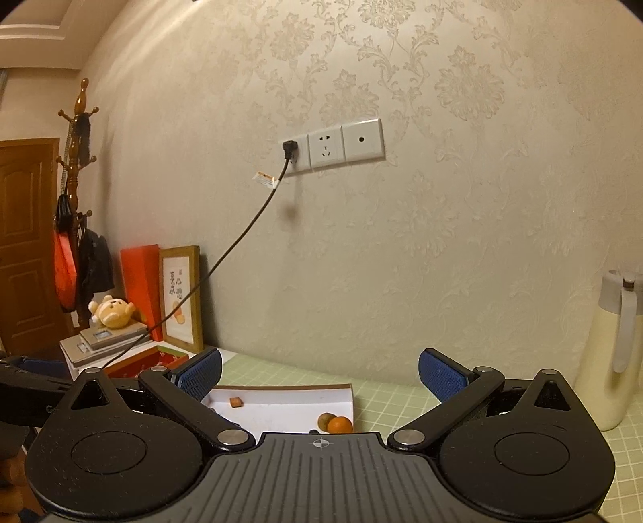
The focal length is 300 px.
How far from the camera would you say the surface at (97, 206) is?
Maybe 140.0 cm.

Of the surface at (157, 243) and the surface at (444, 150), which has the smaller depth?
The surface at (444, 150) is closer.

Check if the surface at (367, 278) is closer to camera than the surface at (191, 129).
yes

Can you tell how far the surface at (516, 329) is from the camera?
Estimated at 49.2 cm.

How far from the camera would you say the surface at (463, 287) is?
It's 53.8 cm away.

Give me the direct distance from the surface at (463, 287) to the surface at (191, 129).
About 91.9 cm, straight-line.

